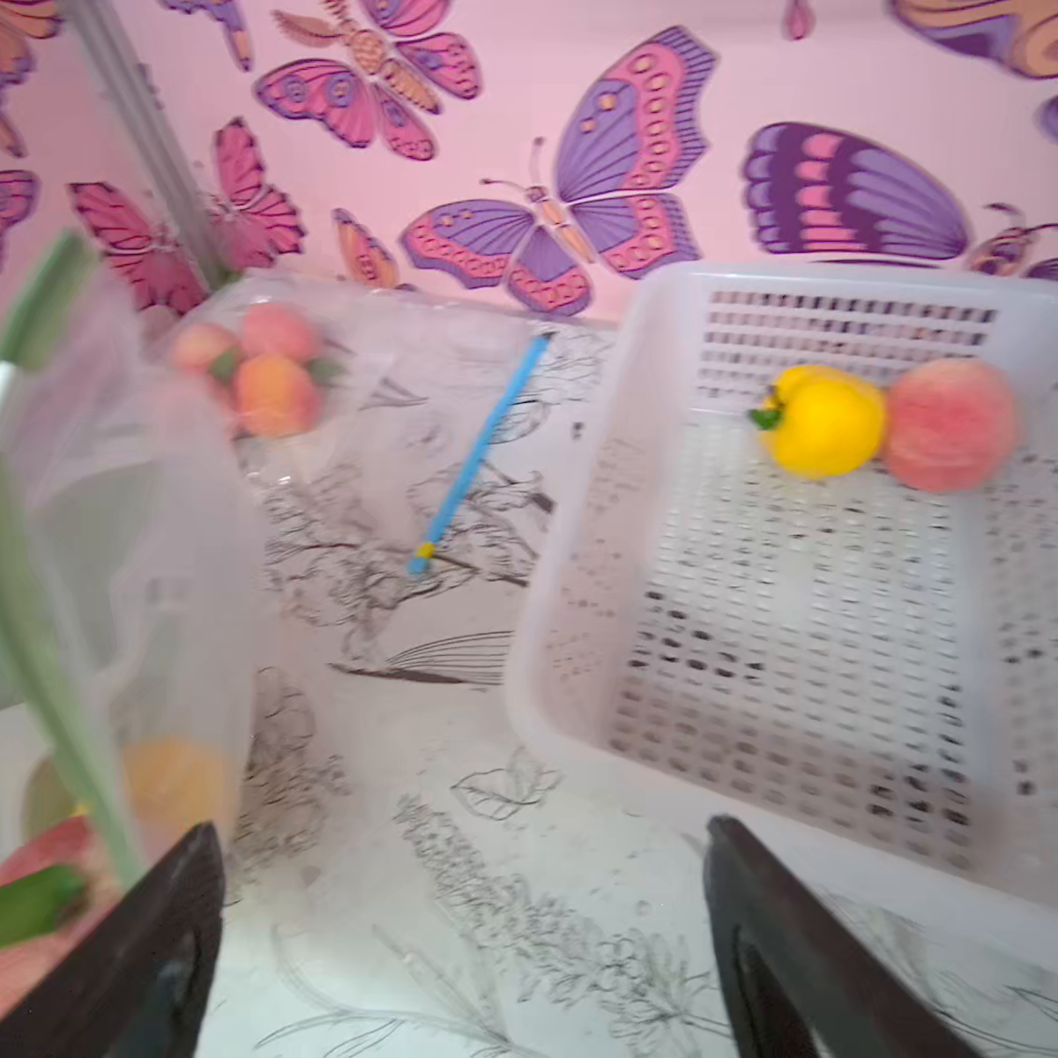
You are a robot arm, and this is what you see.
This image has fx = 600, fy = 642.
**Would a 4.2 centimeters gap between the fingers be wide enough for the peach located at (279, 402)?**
No.

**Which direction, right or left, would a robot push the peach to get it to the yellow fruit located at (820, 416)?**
Right.

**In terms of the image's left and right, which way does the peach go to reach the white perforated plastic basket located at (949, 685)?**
Right.

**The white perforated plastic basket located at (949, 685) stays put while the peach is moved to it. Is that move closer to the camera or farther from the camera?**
Closer.

